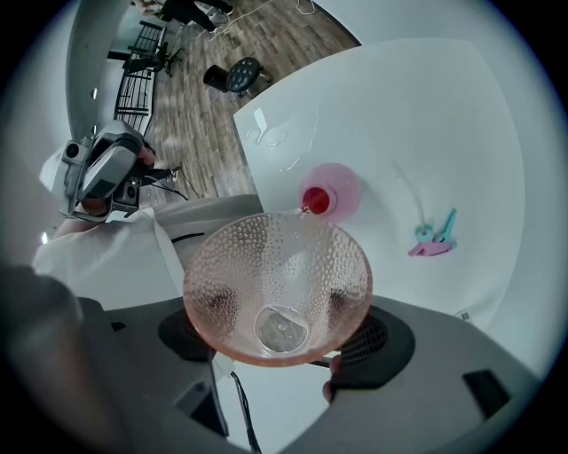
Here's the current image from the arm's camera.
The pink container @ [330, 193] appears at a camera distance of 3.7 inches.
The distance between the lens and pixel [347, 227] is 9.2 inches.
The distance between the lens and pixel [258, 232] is 3.9 inches.
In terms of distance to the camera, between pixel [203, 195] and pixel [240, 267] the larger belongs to pixel [203, 195].
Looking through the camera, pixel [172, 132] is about 66.7 inches away.
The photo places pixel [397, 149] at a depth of 6.2 inches.
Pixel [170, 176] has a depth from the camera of 74.8 inches.
